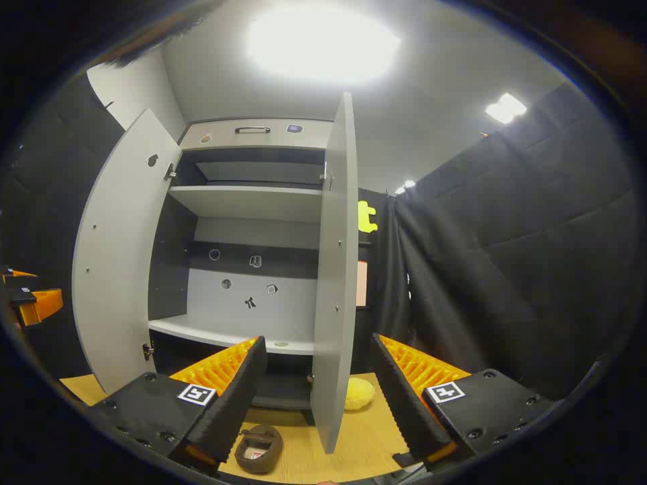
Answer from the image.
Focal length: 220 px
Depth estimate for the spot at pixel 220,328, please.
57.1 cm

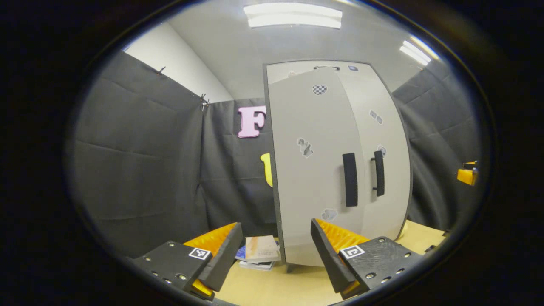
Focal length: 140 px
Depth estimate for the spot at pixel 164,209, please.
59.1 cm

